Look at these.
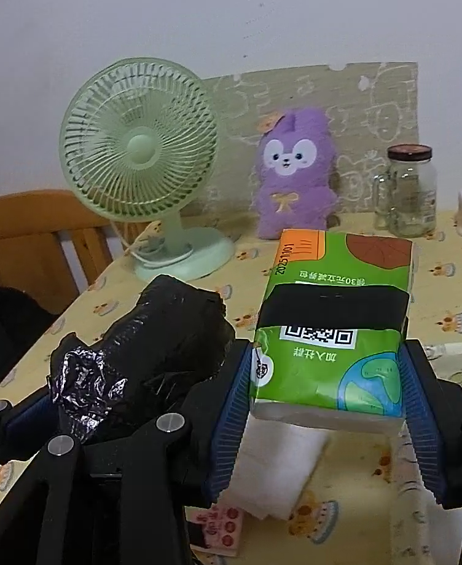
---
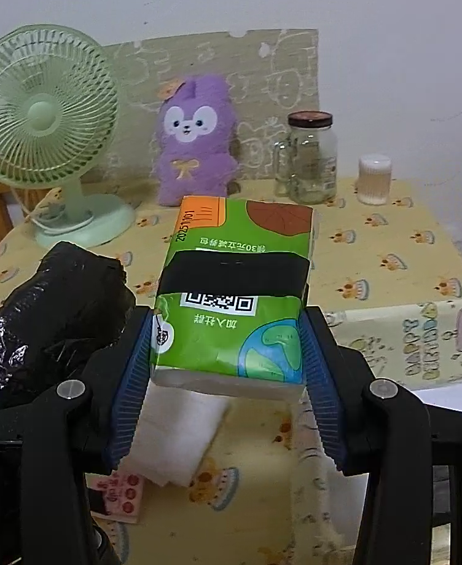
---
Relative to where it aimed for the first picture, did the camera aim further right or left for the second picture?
right
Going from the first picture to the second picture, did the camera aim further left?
no
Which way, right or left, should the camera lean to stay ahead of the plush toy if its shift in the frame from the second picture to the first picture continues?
right
